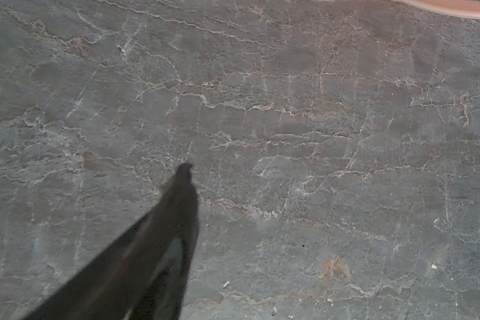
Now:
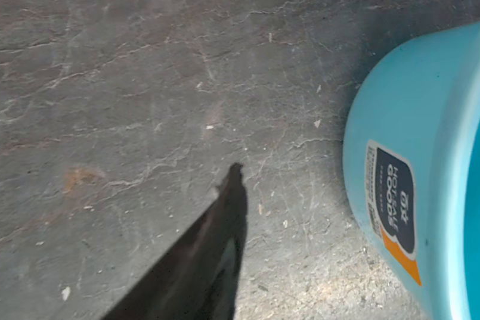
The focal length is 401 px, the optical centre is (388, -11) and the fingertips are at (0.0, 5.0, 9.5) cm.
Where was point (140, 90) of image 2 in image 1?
[393, 206]
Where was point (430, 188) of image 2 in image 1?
out of view
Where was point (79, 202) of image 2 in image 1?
[326, 292]
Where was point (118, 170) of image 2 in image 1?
[359, 275]
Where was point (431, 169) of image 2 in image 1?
out of view
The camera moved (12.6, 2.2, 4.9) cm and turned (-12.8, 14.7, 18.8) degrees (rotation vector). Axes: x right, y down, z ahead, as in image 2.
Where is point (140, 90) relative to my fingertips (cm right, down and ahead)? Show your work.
Match in image 1: (393, 206)
Lens distortion: small
Without the rotation = (393, 206) rotated by (12.8, -14.7, -18.8) degrees = (345, 108)
Disparity in x = 345 - 140 = 205 px
Pixels from centre = 345 - 388 = -43 px
Depth = (focal length * move right - pixels from centre * move ahead) / disparity = (401 * 12.6 - (-43) * 4.9) / 205 = (5052.6 - (-210.7)) / 205 = 5263.3 / 205 = 25.7 cm
Right of the camera ~ -15.9 cm
Down from the camera ~ 6.1 cm
From the fingertips = (right, down, depth) - fingertips = (-15.9, 6.1, 25.7) - (0.0, 5.0, 9.5) = (-15.9, 1.1, 16.2) cm
Would the fingertips close on that exact spot? no
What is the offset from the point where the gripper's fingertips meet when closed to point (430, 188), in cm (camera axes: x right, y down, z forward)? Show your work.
Match in image 1: out of view, so can't triangulate
Estimated depth ~ 15.6 cm
Right of the camera ~ 1.7 cm
Down from the camera ~ 7.3 cm
From the fingertips = (right, down, depth) - fingertips = (1.7, 7.3, 15.6) - (0.0, 5.0, 9.5) = (1.7, 2.3, 6.1) cm
Would the fingertips close on that exact spot? no
